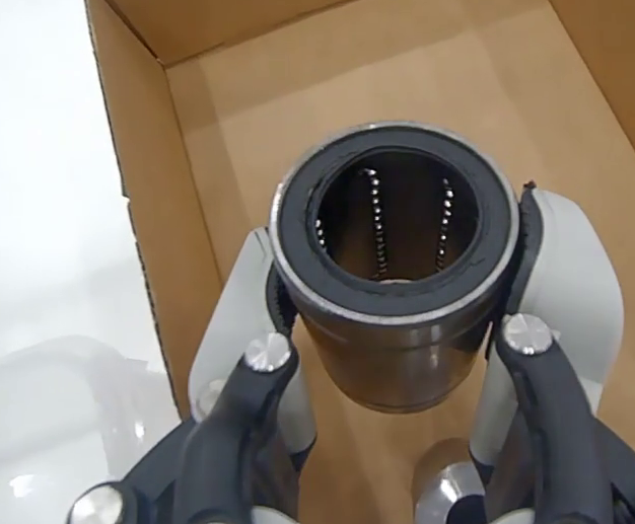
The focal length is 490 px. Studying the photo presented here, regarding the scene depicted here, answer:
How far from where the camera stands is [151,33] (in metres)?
0.236

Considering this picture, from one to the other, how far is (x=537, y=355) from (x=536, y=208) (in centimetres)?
3.8

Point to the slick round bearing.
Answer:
[396,282]

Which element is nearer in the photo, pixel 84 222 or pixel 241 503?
pixel 241 503

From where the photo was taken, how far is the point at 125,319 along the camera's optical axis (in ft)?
0.782

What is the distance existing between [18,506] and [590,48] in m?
0.327

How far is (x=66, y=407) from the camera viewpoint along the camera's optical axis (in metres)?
0.235

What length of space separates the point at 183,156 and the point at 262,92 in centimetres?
4.9

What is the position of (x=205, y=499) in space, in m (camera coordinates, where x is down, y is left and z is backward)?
(0.032, 0.015, -0.071)

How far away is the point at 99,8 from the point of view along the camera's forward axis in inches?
8.12

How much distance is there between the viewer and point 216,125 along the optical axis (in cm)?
24.6

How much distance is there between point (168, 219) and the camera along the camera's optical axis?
199 millimetres

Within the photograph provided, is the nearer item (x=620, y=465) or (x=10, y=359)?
(x=620, y=465)

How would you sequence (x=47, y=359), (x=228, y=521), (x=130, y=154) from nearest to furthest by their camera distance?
(x=228, y=521) → (x=130, y=154) → (x=47, y=359)

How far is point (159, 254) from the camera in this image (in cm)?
17.9

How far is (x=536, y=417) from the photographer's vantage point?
2.86 inches

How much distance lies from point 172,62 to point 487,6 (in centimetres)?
16.4

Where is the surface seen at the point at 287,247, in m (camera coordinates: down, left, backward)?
(-0.003, 0.007, -0.107)
